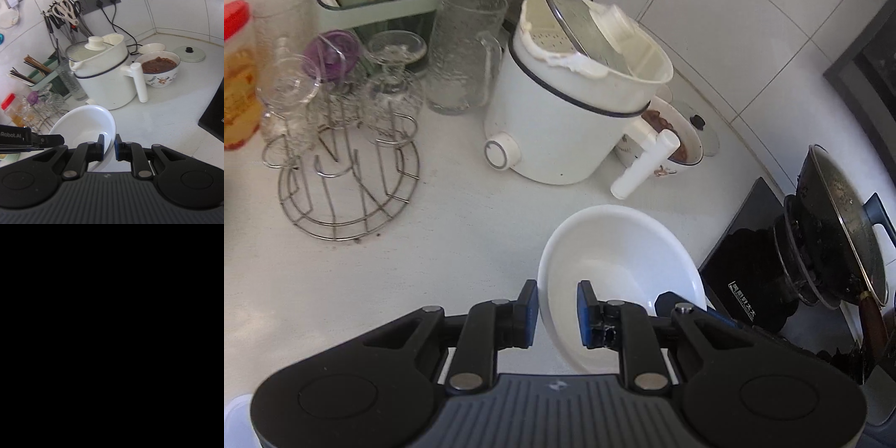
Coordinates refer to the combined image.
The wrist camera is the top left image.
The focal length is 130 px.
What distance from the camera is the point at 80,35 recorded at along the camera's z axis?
1.443ft

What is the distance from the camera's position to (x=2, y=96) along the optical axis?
438 millimetres

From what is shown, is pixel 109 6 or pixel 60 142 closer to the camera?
pixel 60 142

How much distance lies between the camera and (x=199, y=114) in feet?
0.880

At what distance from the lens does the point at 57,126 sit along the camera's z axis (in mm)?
187

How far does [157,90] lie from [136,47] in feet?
1.292

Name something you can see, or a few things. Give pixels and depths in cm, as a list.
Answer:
- white electric pot (106,77): 29.8 cm

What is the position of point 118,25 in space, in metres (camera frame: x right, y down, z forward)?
(0.038, -0.475, 0.584)

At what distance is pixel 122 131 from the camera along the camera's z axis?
1.060 ft

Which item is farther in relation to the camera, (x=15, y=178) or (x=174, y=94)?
(x=174, y=94)

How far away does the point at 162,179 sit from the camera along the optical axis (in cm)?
5.1

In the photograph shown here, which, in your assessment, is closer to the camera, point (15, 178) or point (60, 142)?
point (15, 178)

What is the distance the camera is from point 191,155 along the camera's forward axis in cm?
21.8

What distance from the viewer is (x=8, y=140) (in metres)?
0.090

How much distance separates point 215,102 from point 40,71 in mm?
606

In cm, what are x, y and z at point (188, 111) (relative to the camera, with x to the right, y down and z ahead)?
(19.8, 0.0, 28.7)

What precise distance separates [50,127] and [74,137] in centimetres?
28.4

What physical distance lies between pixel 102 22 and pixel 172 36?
44.5 cm
